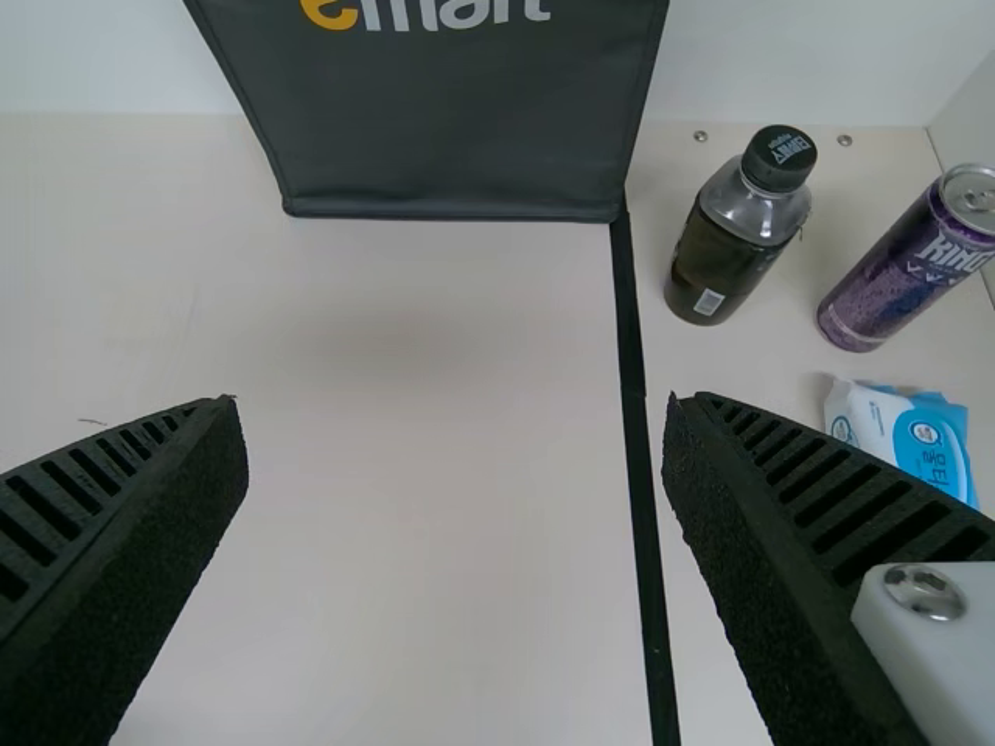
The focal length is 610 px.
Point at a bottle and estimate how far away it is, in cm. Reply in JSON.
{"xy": [751, 209], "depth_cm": 39.4}
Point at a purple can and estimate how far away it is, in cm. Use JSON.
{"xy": [941, 241], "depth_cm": 37.7}
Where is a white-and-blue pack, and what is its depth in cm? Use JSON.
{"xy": [918, 431], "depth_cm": 42.2}
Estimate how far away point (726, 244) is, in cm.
41.4
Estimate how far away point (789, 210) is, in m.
0.39
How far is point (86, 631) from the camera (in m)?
0.07
